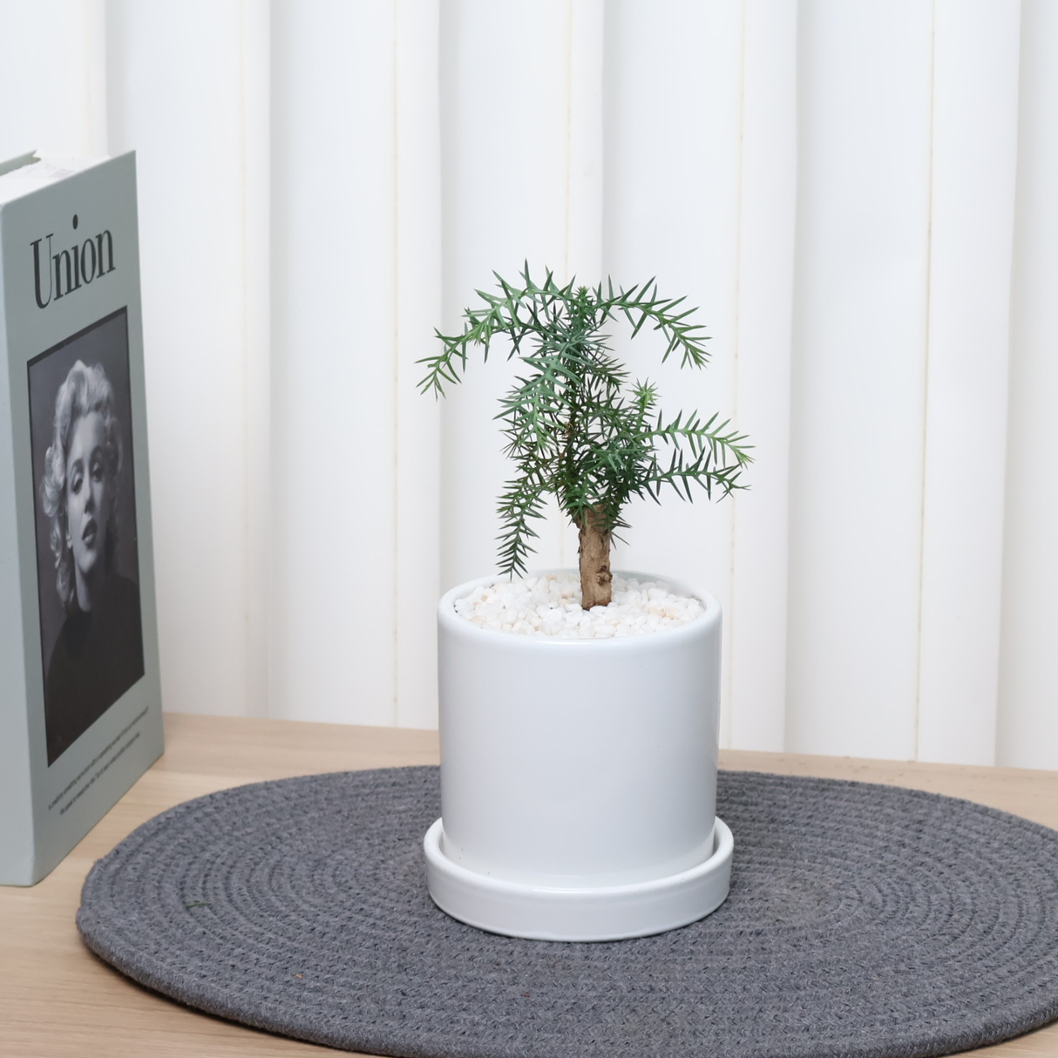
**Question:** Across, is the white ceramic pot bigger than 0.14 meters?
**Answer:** no

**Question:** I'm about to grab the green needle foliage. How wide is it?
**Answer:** 0.097 meters

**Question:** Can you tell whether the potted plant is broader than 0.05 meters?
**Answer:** yes

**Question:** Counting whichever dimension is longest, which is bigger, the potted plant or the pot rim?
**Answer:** the potted plant

